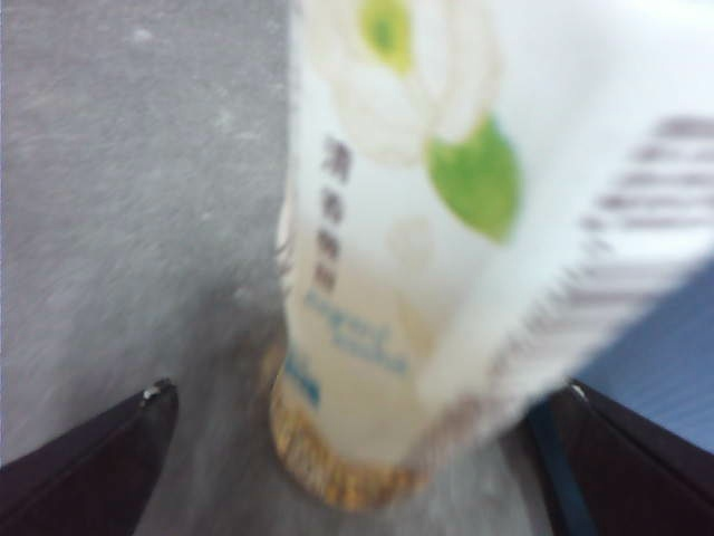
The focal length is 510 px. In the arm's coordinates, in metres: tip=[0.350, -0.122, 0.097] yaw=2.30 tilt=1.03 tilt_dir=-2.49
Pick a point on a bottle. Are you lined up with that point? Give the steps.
Bottle: at (447, 257)
Spot straight below the gripper: (342, 478)
Error right in the picture ≈ 0.002 m
Error up in the picture ≈ -0.011 m (measured in the arm's xy plane; from this camera angle, the point appears above the landing spot)
Picture right, in the arm's axes = (cos(yaw), sin(yaw)) = (cos(2.30), sin(2.30)) = (-0.666, 0.746)
Picture up, in the arm's axes = (-sin(yaw), cos(yaw)) = (-0.746, -0.666)
Move = error right × picture right + error up × picture up = 0.002 × (-0.666, 0.746) + (-0.011) × (-0.746, -0.666) = (0.007, 0.009) m
Target = tip + move = (0.350, -0.122) + (0.007, 0.009) = (0.357, -0.113) m
Length of the move = √(0.007² + 0.009²) = 0.011 m
Lined up (within 0.02 m)? 0.011 < 0.02, so yes
